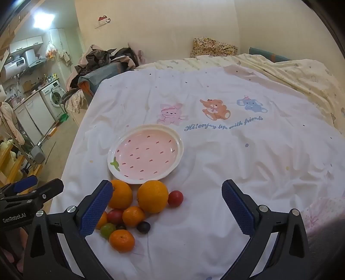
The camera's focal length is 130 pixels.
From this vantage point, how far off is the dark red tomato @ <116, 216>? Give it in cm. That's 20.9 centimeters.
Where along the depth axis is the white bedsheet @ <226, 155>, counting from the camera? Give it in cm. Somewhere near 29.2 centimeters.
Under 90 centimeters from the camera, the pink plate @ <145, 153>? yes
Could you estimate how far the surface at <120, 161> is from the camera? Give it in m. Maybe 0.335 meters.
